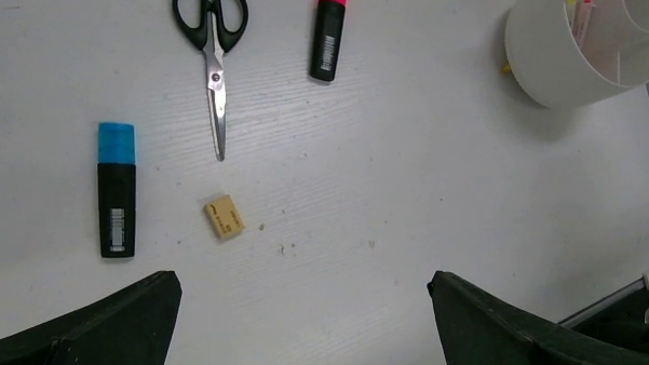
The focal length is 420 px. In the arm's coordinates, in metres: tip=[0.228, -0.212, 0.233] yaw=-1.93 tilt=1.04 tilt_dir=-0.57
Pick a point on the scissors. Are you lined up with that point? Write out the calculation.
Scissors: at (226, 39)
Going straight down, the gripper lands at: (226, 281)
Error right in the image ≈ -0.007 m
Error up in the image ≈ 0.209 m
Image right, in the arm's axes = (cos(yaw), sin(yaw)) = (cos(-1.93), sin(-1.93)) = (-0.352, -0.936)
Image up, in the arm's axes = (-sin(yaw), cos(yaw)) = (0.936, -0.352)
Move = error right × image right + error up × image up = -0.007 × (-0.352, -0.936) + 0.209 × (0.936, -0.352) = (0.198, -0.067) m
New position = tip + move = (0.228, -0.212) + (0.198, -0.067) = (0.426, -0.279) m
Length of the move = √(0.198² + (-0.067)²) = 0.209 m
Lined up (within 0.02 m)? 0.209 ≥ 0.02, so no
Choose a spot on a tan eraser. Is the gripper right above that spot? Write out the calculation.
Tan eraser: at (226, 219)
Going straight down, the gripper lands at: (226, 281)
Error right in the image ≈ -0.003 m
Error up in the image ≈ 0.051 m
Image right, in the arm's axes = (cos(yaw), sin(yaw)) = (cos(-1.93), sin(-1.93)) = (-0.352, -0.936)
Image up, in the arm's axes = (-sin(yaw), cos(yaw)) = (0.936, -0.352)
Move = error right × image right + error up × image up = -0.003 × (-0.352, -0.936) + 0.051 × (0.936, -0.352) = (0.049, -0.015) m
New position = tip + move = (0.228, -0.212) + (0.049, -0.015) = (0.277, -0.227) m
Length of the move = √(0.049² + (-0.015)²) = 0.051 m
Lined up (within 0.02 m)? 0.051 ≥ 0.02, so no
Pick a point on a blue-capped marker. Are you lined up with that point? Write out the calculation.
Blue-capped marker: at (116, 136)
Going straight down, the gripper lands at: (226, 281)
Error right in the image ≈ -0.089 m
Error up in the image ≈ 0.111 m
Image right, in the arm's axes = (cos(yaw), sin(yaw)) = (cos(-1.93), sin(-1.93)) = (-0.352, -0.936)
Image up, in the arm's axes = (-sin(yaw), cos(yaw)) = (0.936, -0.352)
Move = error right × image right + error up × image up = -0.089 × (-0.352, -0.936) + 0.111 × (0.936, -0.352) = (0.135, 0.044) m
New position = tip + move = (0.228, -0.212) + (0.135, 0.044) = (0.363, -0.168) m
Length of the move = √(0.135² + 0.044²) = 0.142 m
Lined up (within 0.02 m)? 0.142 ≥ 0.02, so no
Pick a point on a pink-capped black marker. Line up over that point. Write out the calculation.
Pink-capped black marker: at (329, 30)
Going straight down, the gripper lands at: (226, 281)
Error right in the image ≈ 0.086 m
Error up in the image ≈ 0.232 m
Image right, in the arm's axes = (cos(yaw), sin(yaw)) = (cos(-1.93), sin(-1.93)) = (-0.352, -0.936)
Image up, in the arm's axes = (-sin(yaw), cos(yaw)) = (0.936, -0.352)
Move = error right × image right + error up × image up = 0.086 × (-0.352, -0.936) + 0.232 × (0.936, -0.352) = (0.187, -0.162) m
New position = tip + move = (0.228, -0.212) + (0.187, -0.162) = (0.415, -0.374) m
Length of the move = √(0.187² + (-0.162)²) = 0.247 m
Lined up before moving (within 0.02 m)? 0.247 ≥ 0.02, so no
